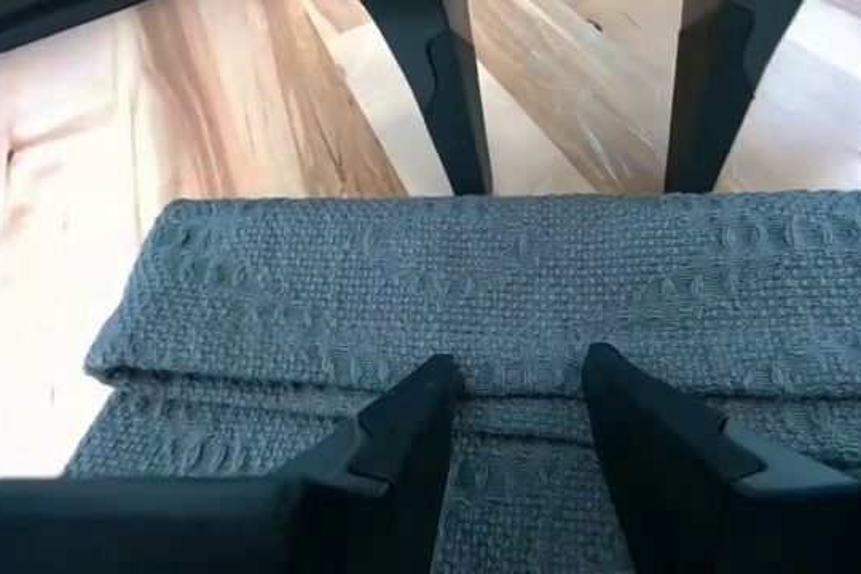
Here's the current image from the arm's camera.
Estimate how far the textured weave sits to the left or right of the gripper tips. My estimate is 5.3 cm to the right.
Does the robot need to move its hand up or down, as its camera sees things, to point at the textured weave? Shift up.
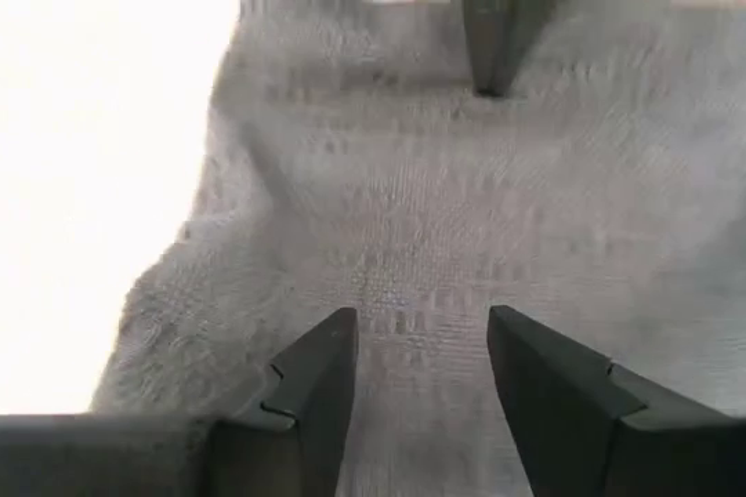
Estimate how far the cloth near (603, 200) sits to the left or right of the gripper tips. My estimate is 7.0 cm to the right.
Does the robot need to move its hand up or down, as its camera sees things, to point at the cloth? Shift up.
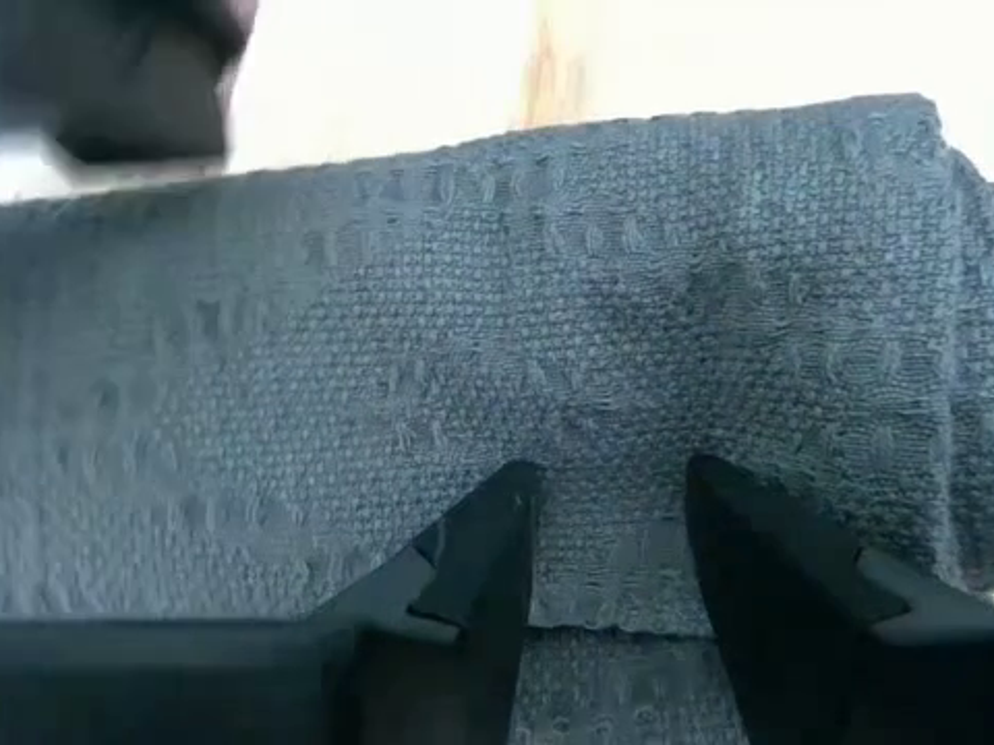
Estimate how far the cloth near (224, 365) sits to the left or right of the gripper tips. My estimate is 7.1 cm to the left.
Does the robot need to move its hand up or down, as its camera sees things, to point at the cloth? Shift up.
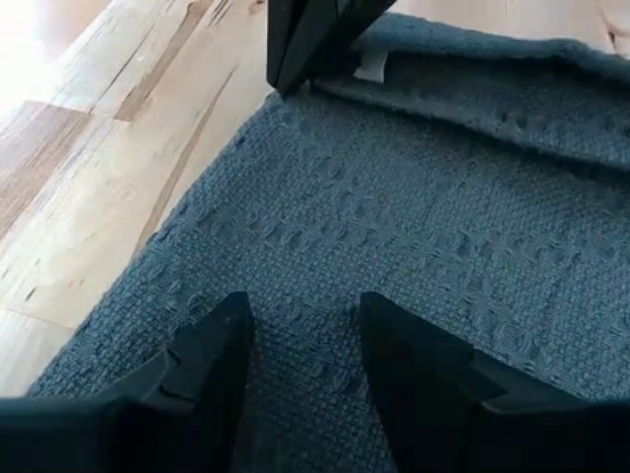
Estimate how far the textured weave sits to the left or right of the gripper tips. My estimate is 4.8 cm to the right.
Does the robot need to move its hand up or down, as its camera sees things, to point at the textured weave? Shift up.
